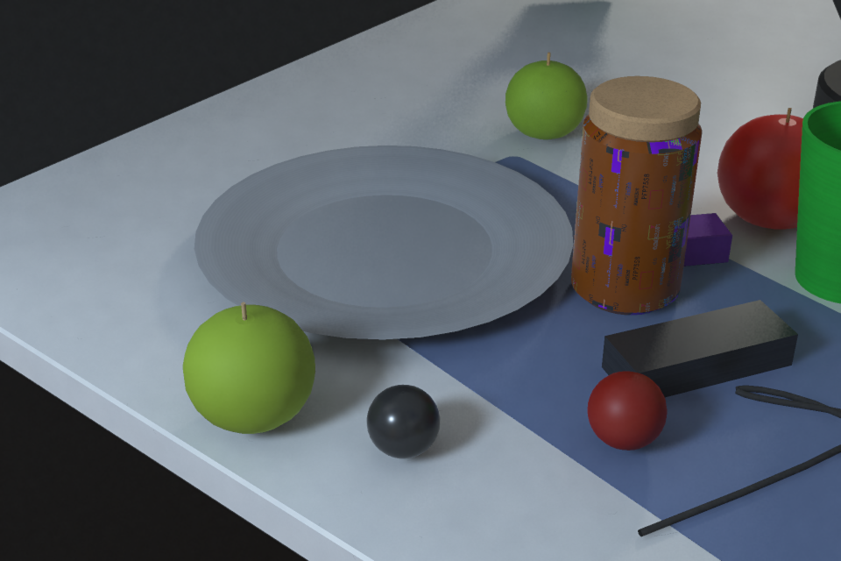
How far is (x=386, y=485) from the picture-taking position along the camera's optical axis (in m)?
0.65

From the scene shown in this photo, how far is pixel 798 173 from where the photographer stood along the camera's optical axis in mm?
821

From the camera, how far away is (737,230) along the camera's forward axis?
0.87 m

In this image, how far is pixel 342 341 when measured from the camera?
75.6 centimetres

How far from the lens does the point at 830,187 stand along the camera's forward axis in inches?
29.46

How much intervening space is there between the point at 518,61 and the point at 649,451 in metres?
0.55

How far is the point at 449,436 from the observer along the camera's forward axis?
0.68 m

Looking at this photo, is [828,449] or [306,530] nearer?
[306,530]

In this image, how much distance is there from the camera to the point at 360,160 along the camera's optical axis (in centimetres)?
92.9

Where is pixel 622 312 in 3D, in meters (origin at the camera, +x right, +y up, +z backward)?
(0.128, -0.020, -0.773)

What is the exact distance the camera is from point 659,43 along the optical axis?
116.5 centimetres

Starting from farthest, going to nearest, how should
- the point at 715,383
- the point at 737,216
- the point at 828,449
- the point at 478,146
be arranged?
1. the point at 478,146
2. the point at 737,216
3. the point at 715,383
4. the point at 828,449

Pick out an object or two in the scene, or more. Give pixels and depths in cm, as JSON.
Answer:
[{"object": "plate", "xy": [385, 241], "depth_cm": 84.9}, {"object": "jar", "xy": [635, 194], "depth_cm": 72.6}]

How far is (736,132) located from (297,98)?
0.39 metres

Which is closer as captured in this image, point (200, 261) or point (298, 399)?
point (298, 399)

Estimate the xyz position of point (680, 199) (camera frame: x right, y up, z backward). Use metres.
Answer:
(0.157, 0.049, -0.736)

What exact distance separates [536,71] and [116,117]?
34.0cm

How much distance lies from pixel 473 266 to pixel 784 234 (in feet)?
0.75
